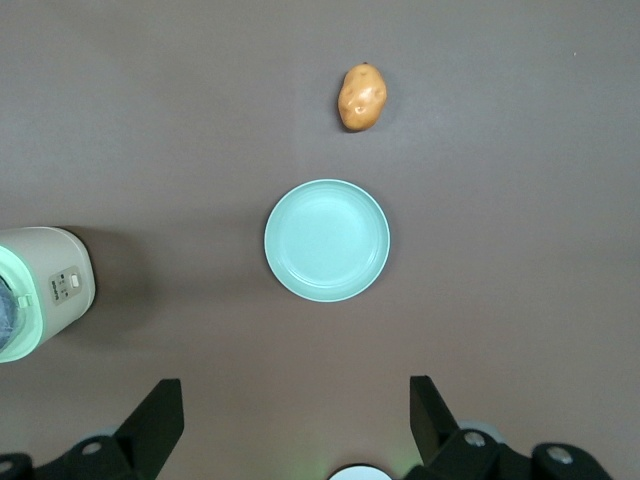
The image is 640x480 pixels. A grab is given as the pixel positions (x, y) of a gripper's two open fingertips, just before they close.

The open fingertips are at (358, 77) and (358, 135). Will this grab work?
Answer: No

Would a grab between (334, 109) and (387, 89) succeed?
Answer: Yes

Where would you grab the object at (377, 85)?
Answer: [[334, 89], [388, 109]]

